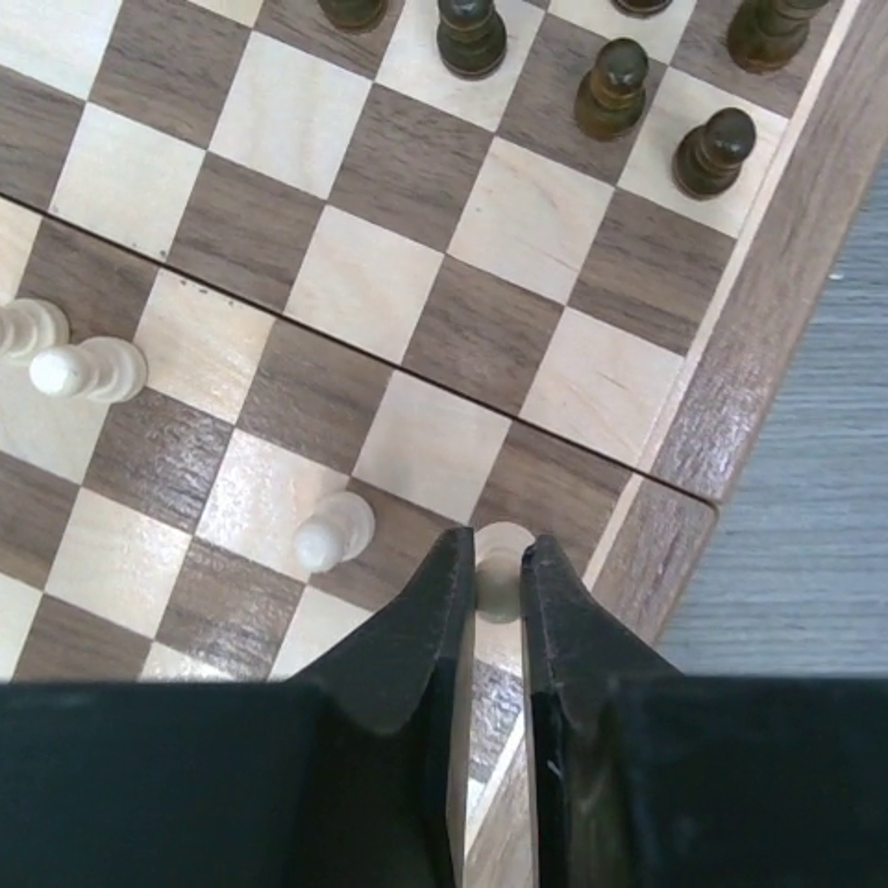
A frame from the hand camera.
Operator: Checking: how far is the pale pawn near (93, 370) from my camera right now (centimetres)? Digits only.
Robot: 17.3
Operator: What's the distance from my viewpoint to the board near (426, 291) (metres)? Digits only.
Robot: 0.189
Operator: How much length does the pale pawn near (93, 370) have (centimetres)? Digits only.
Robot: 2.7
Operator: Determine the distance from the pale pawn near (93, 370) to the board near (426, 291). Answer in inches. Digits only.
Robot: 3.0
